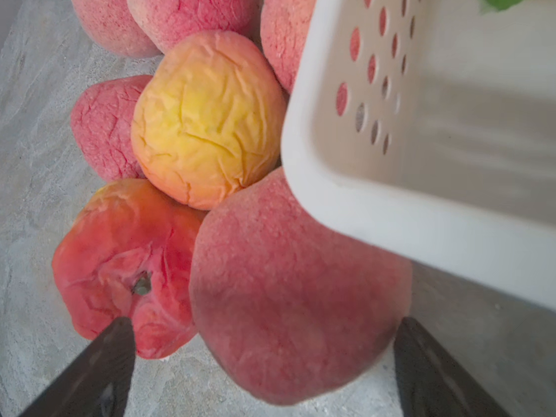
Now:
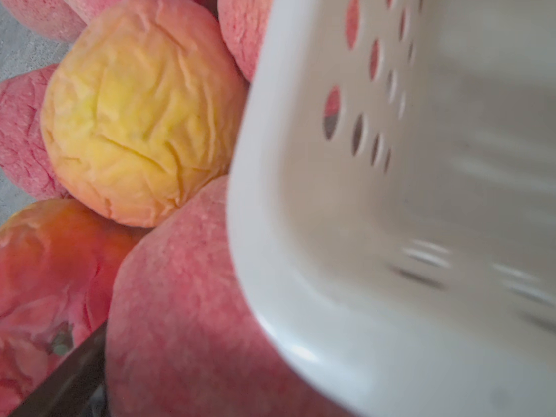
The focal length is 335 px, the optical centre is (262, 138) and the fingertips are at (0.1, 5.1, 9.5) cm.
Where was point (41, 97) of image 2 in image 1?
[128, 110]
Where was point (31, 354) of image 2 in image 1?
[121, 292]
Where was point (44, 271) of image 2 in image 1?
[136, 229]
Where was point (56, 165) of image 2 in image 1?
[148, 161]
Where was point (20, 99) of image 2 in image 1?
[107, 108]
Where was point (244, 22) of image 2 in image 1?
[284, 42]
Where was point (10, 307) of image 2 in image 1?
[111, 254]
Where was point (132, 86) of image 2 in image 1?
[206, 95]
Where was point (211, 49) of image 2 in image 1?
[257, 64]
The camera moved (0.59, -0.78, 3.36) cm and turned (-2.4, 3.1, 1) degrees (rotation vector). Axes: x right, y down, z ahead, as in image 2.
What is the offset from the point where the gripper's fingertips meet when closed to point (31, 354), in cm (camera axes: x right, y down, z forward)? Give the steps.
In image 1: (121, 292)
Lens distortion: small
Corrected for the turn = (121, 292) rotated by (2.4, -3.1, -1) degrees = (105, 281)
Disparity in x = 105 − 31 = 74 px
Pixels from centre = 105 − 262 = -157 px
Depth = (focal length × move right − pixels from centre × move ahead) / disparity = (335 × 0.59 − (-157) × 3.36) / 74 = (197.65 − (-527.52)) / 74 = 725.17 / 74 = 9.8 cm
Right of the camera ≈ -6.8 cm
Down from the camera ≈ 5.9 cm
From the fingertips = (right, down, depth) − fingertips = (-6.8, 5.9, 9.8) − (0.1, 5.1, 9.5) = (-6.9, 0.8, 0.3) cm
Is that point where the fingertips would close? no
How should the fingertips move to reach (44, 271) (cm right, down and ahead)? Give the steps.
In image 1: (136, 229)
Lens distortion: small
Corrected for the turn = (136, 229) rotated by (2.4, -3.1, -1) degrees = (118, 218)
Disparity in x = 118 − 44 = 74 px
Pixels from centre = 118 − 262 = -144 px
Depth = (focal length × move right − pixels from centre × move ahead) / disparity = (335 × 0.59 − (-144) × 3.36) / 74 = (197.65 − (-483.84)) / 74 = 681.49 / 74 = 9.2 cm
Right of the camera ≈ -6.0 cm
Down from the camera ≈ 3.4 cm
From the fingertips = (right, down, depth) − fingertips = (-6.0, 3.4, 9.2) − (0.1, 5.1, 9.5) = (-6.1, -1.7, -0.3) cm
Is that point where the fingertips would close? no
